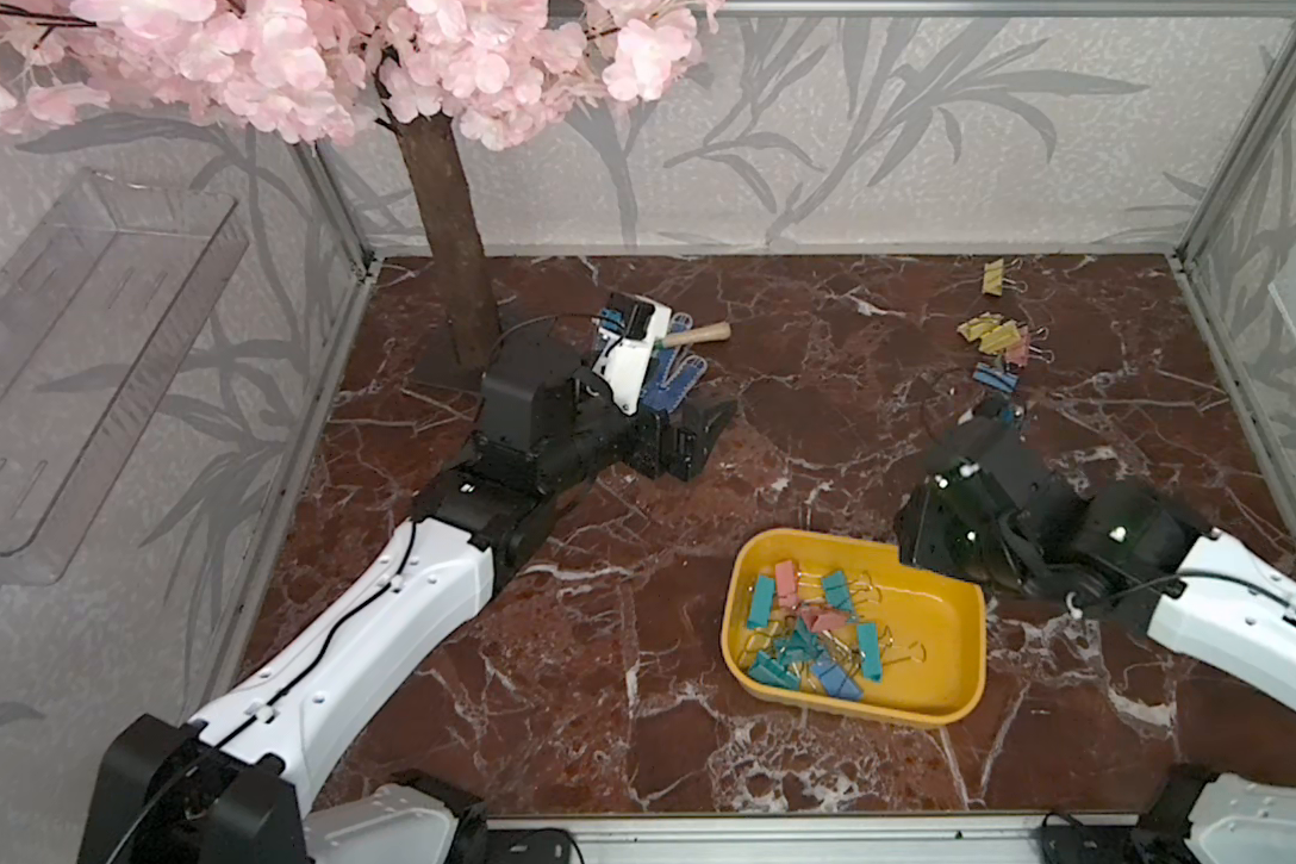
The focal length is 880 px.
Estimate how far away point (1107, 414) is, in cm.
106.5
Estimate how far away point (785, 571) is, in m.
0.90
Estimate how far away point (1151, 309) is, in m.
1.18
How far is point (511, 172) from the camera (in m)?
1.17
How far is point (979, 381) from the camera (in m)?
1.09
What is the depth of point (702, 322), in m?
1.15
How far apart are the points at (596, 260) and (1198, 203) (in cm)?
84.0
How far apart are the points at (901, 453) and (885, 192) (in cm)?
37.8
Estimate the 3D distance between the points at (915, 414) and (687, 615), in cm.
36.8
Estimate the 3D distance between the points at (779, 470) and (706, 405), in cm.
32.0
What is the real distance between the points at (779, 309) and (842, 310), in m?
0.08
